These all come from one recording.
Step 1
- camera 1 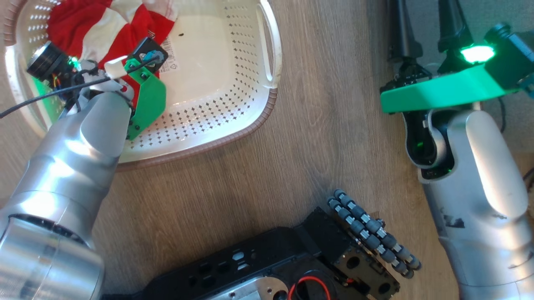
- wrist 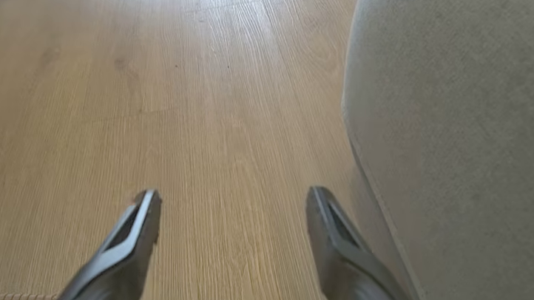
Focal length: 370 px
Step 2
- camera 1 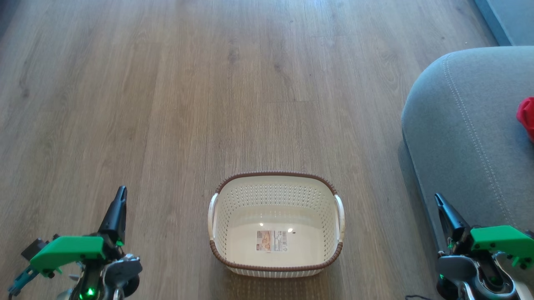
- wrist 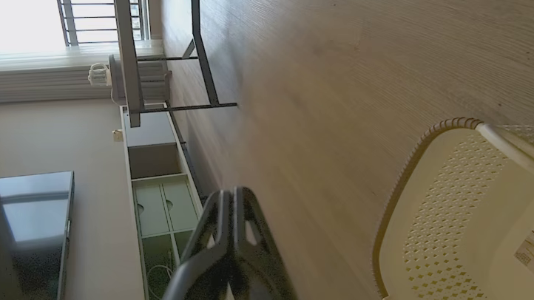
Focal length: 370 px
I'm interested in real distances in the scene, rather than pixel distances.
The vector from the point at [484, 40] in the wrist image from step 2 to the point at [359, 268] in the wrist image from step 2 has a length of 21.8 in.
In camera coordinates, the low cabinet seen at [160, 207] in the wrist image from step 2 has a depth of 72.8 in.
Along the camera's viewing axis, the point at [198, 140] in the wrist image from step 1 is 21.4 in out.
